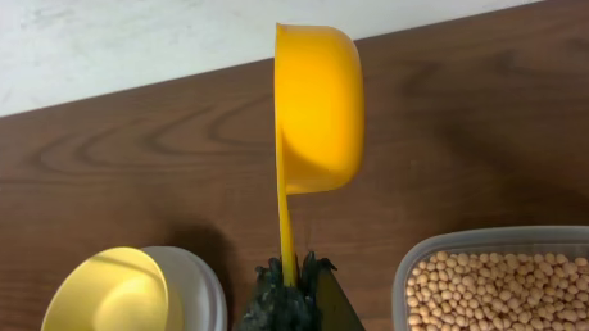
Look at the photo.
Query: How far away from the viewer does the spot at 494,18 sit? Report lengths in cm.
Result: 47.2 centimeters
Query: What's the range from the camera to the spot at 271,217? Report lengths in cm.
Result: 42.5 centimeters
Query: Estimate the distance between the camera and the spot at 164,276. Report lengths in cm.
Result: 32.9 centimeters
Query: What's the spatial distance between the spot at 164,276 and the spot at 271,217? Report lengths in cm.
Result: 12.9 centimeters
